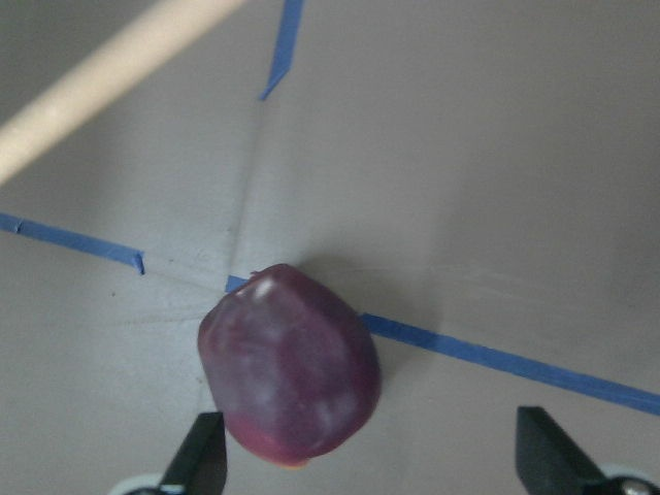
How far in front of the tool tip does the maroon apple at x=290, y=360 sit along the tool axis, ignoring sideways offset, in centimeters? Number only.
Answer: 5.0
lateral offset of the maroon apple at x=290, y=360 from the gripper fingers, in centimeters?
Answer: left by 3.0
